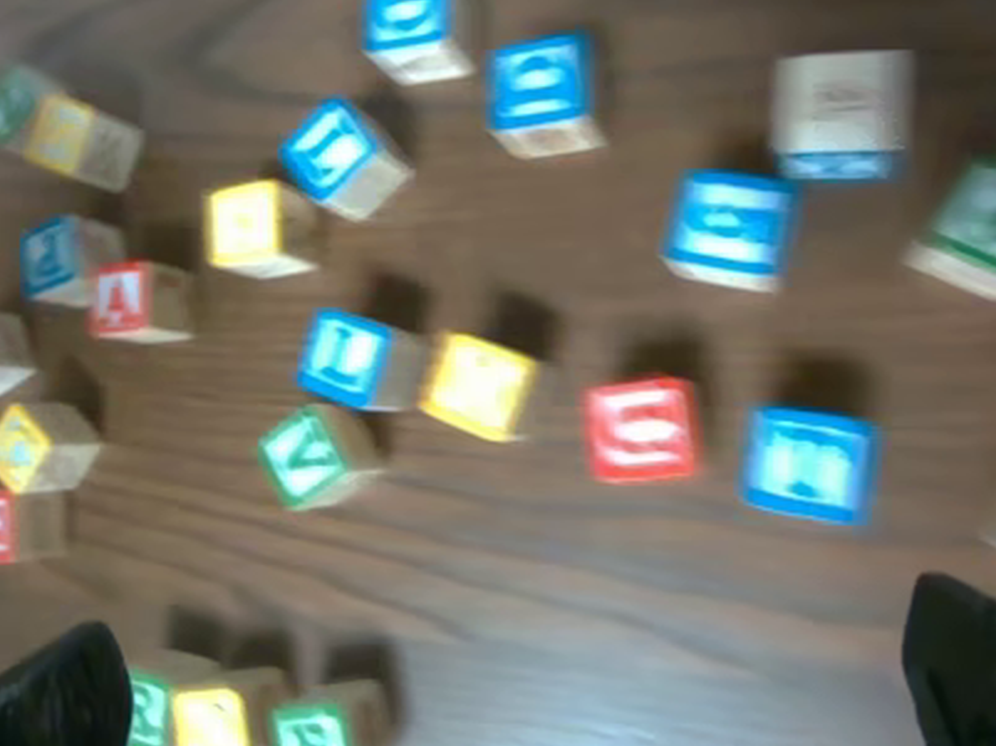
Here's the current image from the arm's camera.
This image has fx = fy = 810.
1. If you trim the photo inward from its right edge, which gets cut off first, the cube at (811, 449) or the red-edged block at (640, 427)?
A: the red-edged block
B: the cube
B
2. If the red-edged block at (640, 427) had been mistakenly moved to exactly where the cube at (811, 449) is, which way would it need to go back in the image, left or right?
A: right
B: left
B
